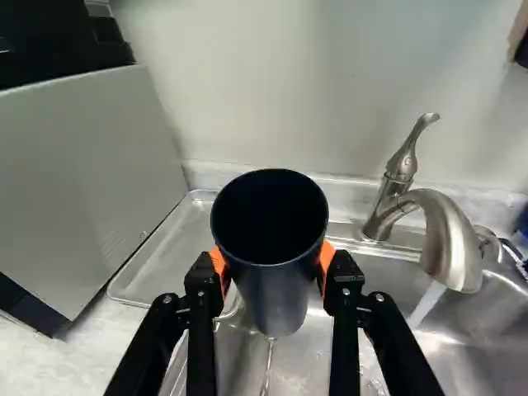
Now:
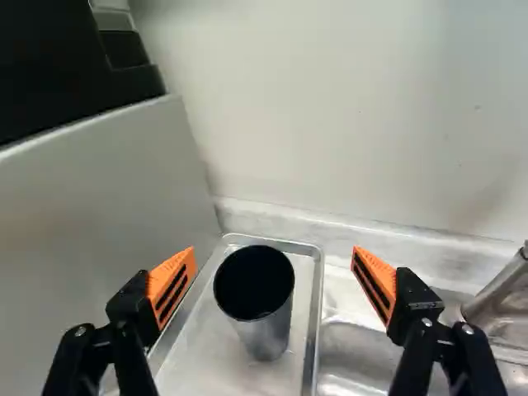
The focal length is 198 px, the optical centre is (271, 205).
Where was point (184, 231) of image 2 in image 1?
[153, 173]
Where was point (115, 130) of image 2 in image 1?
[99, 82]
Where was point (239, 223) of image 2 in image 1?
[202, 179]
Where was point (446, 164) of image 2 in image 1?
[342, 121]
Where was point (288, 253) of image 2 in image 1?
hidden
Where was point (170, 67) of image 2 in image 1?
[139, 46]
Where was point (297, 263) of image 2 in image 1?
hidden
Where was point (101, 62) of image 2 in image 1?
[90, 36]
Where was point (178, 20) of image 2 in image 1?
[145, 11]
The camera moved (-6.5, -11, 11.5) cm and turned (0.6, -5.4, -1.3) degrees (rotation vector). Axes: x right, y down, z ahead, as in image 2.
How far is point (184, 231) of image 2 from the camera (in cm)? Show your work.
In image 1: (153, 173)
Lens distortion: small
Without the rotation = (153, 173) rotated by (-0.6, 5.4, 1.3) degrees = (178, 174)
Shift in y = 174 - 231 = -57 px
Pixels from centre = 174 - 205 = -31 px
Depth = (focal length * move down - pixels from centre * move ahead) / shift = (198 * (-11) - (-31) * 11.5) / (-57) = (-2178 - (-356.5)) / (-57) = -1821.5 / (-57) = 32.0 cm
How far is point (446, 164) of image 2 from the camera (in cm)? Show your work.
In image 1: (342, 121)
Lens distortion: small
Without the rotation = (342, 121) rotated by (-0.6, 5.4, 1.3) degrees = (365, 122)
Shift in x = 365 - 446 = -81 px
Pixels from centre = 365 - 271 = 94 px
Depth = (focal length * move right - pixels from centre * move ahead) / shift = (198 * (-6.5) - 94 * 11.5) / (-81) = (-1287 - 1081) / (-81) = -2368 / (-81) = 29.2 cm
